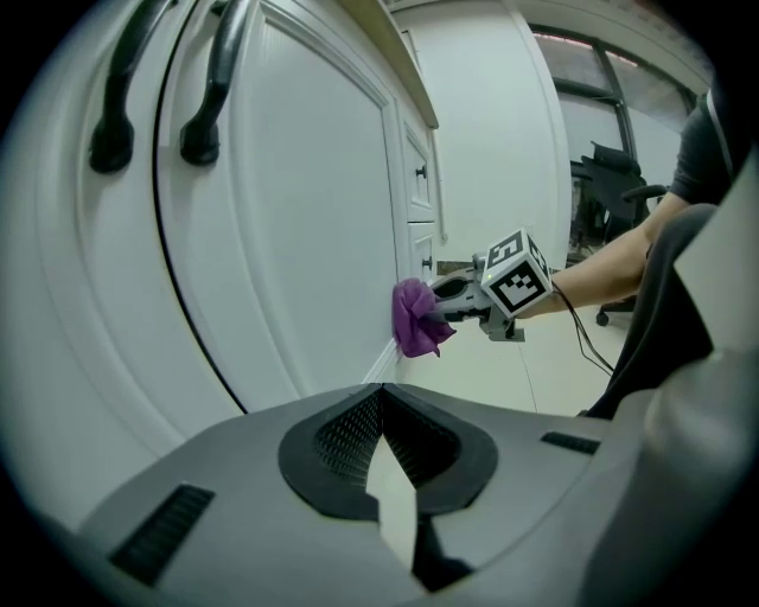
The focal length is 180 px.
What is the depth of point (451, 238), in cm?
126.9
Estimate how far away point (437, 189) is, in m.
1.160
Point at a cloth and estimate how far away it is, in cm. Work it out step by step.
Pixel: (415, 319)
Endpoints: (394, 332), (435, 309)
Span in pixels = sqrt((435 - 394)**2 + (332 - 309)**2) = 47 px
Actual span ~ 7.4 cm
Depth = focal length * actual span / span in pixels = 180 * 7.4 / 47 = 28.3 cm
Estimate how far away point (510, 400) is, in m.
0.380
